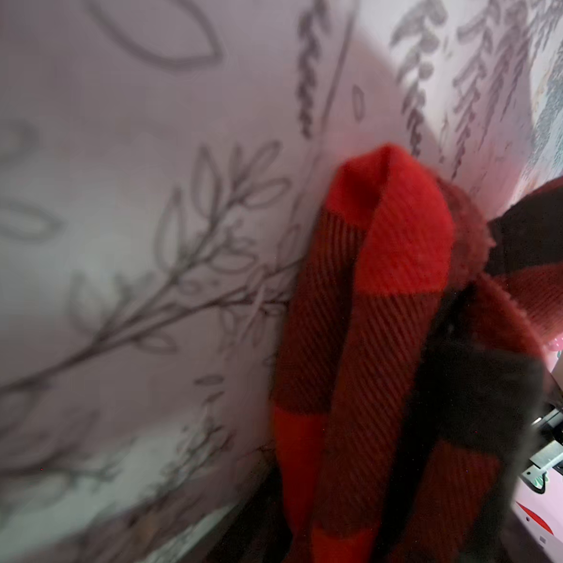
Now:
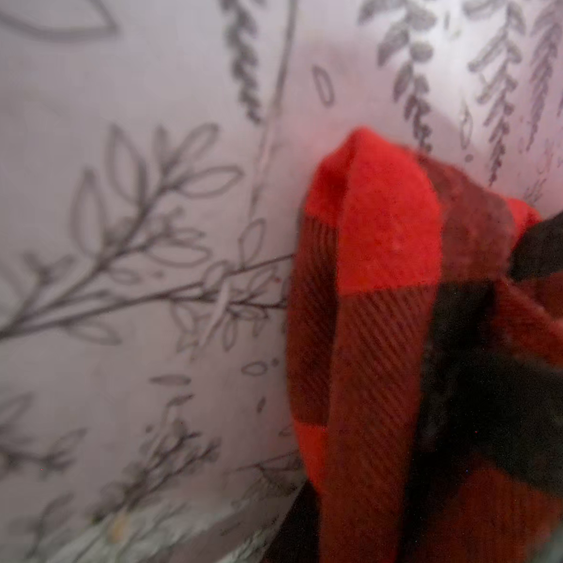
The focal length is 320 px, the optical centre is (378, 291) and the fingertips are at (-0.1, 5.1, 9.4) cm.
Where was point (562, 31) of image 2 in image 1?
[513, 51]
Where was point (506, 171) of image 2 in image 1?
[463, 168]
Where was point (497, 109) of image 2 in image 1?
[465, 117]
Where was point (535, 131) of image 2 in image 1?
[485, 134]
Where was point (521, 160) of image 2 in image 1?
[473, 159]
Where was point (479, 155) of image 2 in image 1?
[449, 157]
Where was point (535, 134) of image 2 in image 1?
[485, 136]
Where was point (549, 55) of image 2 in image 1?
[503, 70]
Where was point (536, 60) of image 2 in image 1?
[494, 75]
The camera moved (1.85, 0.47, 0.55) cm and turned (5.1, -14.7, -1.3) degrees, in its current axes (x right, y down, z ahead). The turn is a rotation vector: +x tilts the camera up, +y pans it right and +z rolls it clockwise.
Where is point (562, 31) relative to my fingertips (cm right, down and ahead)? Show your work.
Same point in image 1: (513, 51)
Lens distortion: small
Without the rotation = (513, 51) rotated by (-5.1, 14.7, 1.3) degrees = (617, 64)
Parallax in x = 617 - 562 = 55 px
Pixels from centre = 617 - 378 = 239 px
Depth = (focal length * move right - pixels from centre * move ahead) / parallax = (320 * 1.85 - 239 * 0.55) / 55 = (592 - 131.45) / 55 = 460.55 / 55 = 8.4 cm
Right of the camera ~ 4.8 cm
Down from the camera ~ -6.4 cm
From the fingertips = (right, down, depth) - fingertips = (4.8, -6.4, 8.4) - (-0.1, 5.1, 9.4) = (4.9, -11.5, -1.0) cm
Between the fingers? no
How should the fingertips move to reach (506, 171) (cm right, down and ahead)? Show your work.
Same point in image 1: (463, 168)
Lens distortion: small
Without the rotation = (463, 168) rotated by (-5.1, 14.7, 1.3) degrees = (558, 191)
Parallax in x = 558 - 506 = 52 px
Pixels from centre = 558 - 378 = 180 px
Depth = (focal length * move right - pixels from centre * move ahead) / parallax = (320 * 1.85 - 180 * 0.55) / 52 = (592 - 99) / 52 = 493 / 52 = 9.5 cm
Right of the camera ~ 3.8 cm
Down from the camera ~ -3.4 cm
From the fingertips = (right, down, depth) - fingertips = (3.8, -3.4, 9.5) - (-0.1, 5.1, 9.4) = (3.9, -8.5, 0.1) cm
Between the fingers? no
